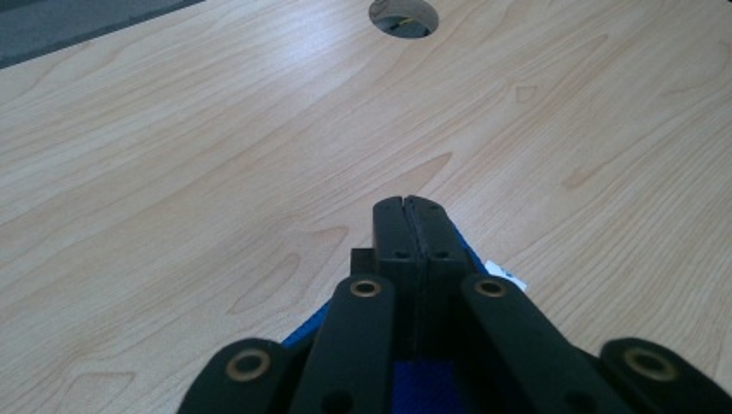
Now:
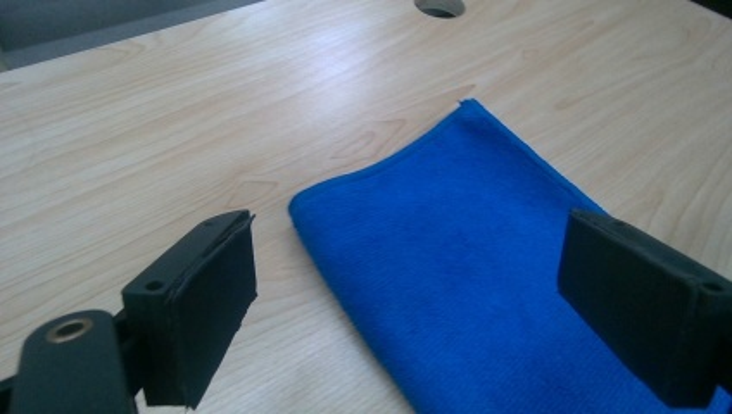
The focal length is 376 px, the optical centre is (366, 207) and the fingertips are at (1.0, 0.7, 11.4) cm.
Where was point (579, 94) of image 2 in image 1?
[595, 159]
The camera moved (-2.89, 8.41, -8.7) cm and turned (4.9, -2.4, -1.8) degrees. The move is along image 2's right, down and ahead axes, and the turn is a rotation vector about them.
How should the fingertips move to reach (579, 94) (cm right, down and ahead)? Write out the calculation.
Same point in image 1: (595, 159)
Lens distortion: small
Corrected for the turn = (595, 159) rotated by (-4.9, 2.4, 1.8) degrees = (617, 198)
Parallax in y = 198 - 94 = 104 px
Pixels from centre = 198 - 207 = -9 px
Depth = (focal length * move down - pixels from centre * move ahead) / parallax = (376 * 8.41 - (-9) * (-8.7)) / 104 = (3162.16 - 78.3) / 104 = 3083.86 / 104 = 29.7 cm
Right of the camera ~ 17.0 cm
Down from the camera ~ -9.0 cm
Offset = (right, down, depth) - fingertips = (17.0, -9.0, 29.7) - (1.0, 0.7, 11.4) = (16.0, -9.7, 18.3) cm
Would the fingertips close on that exact spot? no
